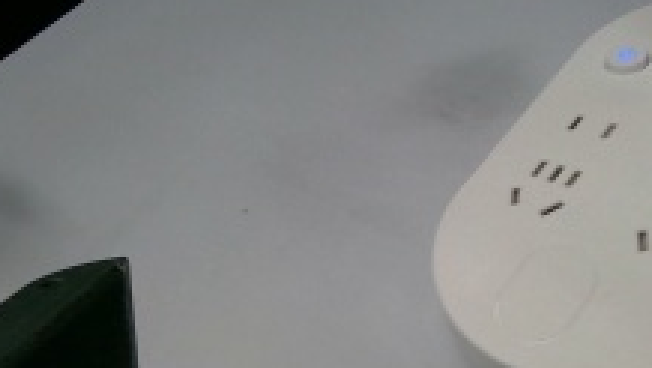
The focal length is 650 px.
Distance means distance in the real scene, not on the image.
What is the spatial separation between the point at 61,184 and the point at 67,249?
0.197 feet

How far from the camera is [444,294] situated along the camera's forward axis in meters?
0.196

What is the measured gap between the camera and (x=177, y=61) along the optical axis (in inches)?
17.26

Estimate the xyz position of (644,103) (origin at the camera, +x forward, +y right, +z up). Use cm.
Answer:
(21.7, 11.0, 2.8)

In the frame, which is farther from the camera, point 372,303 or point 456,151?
point 456,151

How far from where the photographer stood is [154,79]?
1.420 ft

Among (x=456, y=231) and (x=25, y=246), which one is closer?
(x=456, y=231)

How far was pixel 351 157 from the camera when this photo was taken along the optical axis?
30.4 centimetres

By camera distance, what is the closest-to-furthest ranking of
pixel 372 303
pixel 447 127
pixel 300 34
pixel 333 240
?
pixel 372 303 → pixel 333 240 → pixel 447 127 → pixel 300 34

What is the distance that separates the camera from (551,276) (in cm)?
18.5

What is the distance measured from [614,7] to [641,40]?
7.7 centimetres

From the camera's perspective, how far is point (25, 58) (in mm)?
535

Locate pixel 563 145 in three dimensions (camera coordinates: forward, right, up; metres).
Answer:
(0.219, 0.082, 0.013)

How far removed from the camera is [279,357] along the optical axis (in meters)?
0.241

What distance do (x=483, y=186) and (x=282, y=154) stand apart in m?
0.132

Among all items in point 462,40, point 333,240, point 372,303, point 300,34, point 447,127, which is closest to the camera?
point 372,303

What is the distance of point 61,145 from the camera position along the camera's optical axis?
418mm

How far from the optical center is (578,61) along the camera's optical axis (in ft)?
0.809

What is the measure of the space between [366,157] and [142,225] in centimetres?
11.8

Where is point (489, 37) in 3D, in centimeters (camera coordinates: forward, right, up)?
(32.8, 8.3, 7.4)

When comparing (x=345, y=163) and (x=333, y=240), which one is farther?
(x=345, y=163)

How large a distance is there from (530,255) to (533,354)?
0.034 m

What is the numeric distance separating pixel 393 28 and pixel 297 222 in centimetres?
14.0
